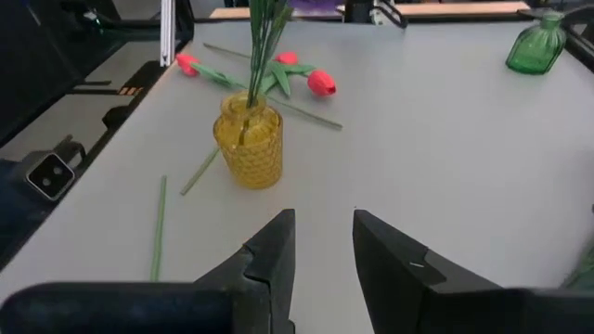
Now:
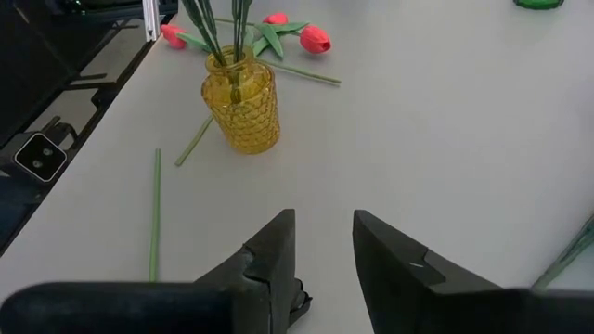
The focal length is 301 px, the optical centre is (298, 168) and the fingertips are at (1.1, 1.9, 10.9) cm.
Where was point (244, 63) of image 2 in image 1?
[256, 110]
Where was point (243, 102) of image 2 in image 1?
[252, 145]
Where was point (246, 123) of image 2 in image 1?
[252, 163]
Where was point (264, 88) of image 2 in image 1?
[272, 133]
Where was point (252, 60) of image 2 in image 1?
[264, 108]
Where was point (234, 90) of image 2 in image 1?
[244, 132]
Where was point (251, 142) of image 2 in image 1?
[256, 179]
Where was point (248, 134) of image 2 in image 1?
[253, 171]
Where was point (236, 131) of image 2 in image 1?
[242, 168]
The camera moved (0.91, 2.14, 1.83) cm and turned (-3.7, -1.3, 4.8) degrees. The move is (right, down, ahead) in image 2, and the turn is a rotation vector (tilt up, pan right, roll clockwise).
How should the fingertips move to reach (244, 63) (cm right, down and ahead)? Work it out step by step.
Match in image 1: (256, 110)
Lens distortion: small
Without the rotation = (256, 110) rotated by (3.7, 1.3, -4.8) degrees = (257, 93)
Disparity in y = 93 - 63 = 30 px
Pixels from centre = 93 - 168 = -75 px
Depth = (focal length * move down - pixels from centre * move ahead) / disparity = (301 * 2.14 - (-75) * 1.83) / 30 = (644.14 - (-137.25)) / 30 = 781.39 / 30 = 26.0 cm
Right of the camera = (x - centre x) * depth / focal length = (244 - 298) * 26.0 / 301 = -4.7 cm
Down from the camera = (y - centre y) * depth / focal length = (63 - 168) * 26.0 / 301 = -9.1 cm
Offset = (right, down, depth) - fingertips = (-4.7, -9.1, 26.0) - (1.1, 1.9, 10.9) = (-5.8, -11.0, 15.1) cm
Is that point where the fingertips would close? no
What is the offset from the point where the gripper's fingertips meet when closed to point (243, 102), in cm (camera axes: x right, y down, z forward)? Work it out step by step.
Match in image 1: (252, 145)
Lens distortion: small
Without the rotation = (252, 145) rotated by (3.7, 1.3, -4.8) degrees = (256, 129)
Disparity in y = 129 - 102 = 27 px
Pixels from centre = 129 - 168 = -39 px
Depth = (focal length * move down - pixels from centre * move ahead) / disparity = (301 * 2.14 - (-39) * 1.83) / 27 = (644.14 - (-71.37)) / 27 = 715.51 / 27 = 26.5 cm
Right of the camera = (x - centre x) * depth / focal length = (243 - 298) * 26.5 / 301 = -4.8 cm
Down from the camera = (y - centre y) * depth / focal length = (102 - 168) * 26.5 / 301 = -5.8 cm
Offset = (right, down, depth) - fingertips = (-4.8, -5.8, 26.5) - (1.1, 1.9, 10.9) = (-5.9, -7.7, 15.6) cm
Is that point where the fingertips would close? no
